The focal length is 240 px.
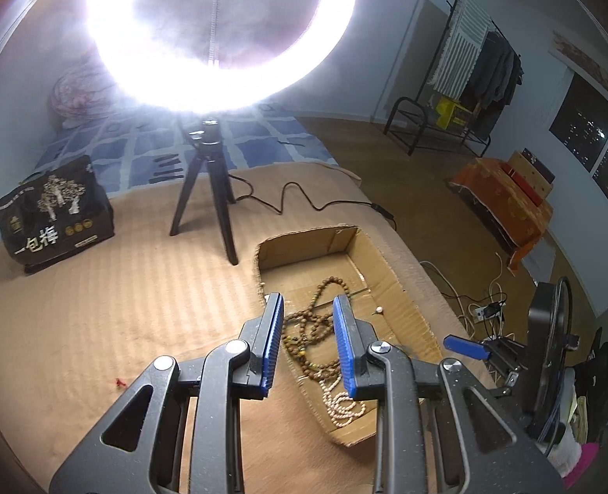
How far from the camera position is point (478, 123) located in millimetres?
1642

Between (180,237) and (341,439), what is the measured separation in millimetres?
362

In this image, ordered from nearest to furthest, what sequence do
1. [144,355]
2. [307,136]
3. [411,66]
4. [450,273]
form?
1. [144,355]
2. [307,136]
3. [450,273]
4. [411,66]

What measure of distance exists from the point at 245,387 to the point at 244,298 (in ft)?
0.857

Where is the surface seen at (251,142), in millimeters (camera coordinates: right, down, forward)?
(-144, -286, 604)

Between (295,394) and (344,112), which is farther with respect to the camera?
(344,112)

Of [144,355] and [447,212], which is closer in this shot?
[144,355]

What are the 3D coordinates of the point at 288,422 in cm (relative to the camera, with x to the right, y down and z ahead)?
(-1.8, 20.4, 22.4)

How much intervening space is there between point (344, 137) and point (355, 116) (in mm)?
464

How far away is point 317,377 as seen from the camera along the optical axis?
25.7 centimetres

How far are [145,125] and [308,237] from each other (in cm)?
68.9

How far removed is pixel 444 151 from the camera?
187.6 cm

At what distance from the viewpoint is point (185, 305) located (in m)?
0.288

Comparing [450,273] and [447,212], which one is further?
[447,212]

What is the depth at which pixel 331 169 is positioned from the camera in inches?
22.49

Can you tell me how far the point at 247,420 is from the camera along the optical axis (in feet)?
0.710

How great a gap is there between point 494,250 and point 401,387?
1514mm

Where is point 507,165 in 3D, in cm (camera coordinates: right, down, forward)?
(148.7, -57.8, 120.8)

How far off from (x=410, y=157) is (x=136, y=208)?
5.638ft

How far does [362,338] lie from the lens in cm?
8.7

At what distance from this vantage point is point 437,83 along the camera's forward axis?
1.249 m

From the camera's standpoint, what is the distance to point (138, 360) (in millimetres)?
223

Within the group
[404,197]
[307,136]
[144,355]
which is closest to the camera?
[144,355]
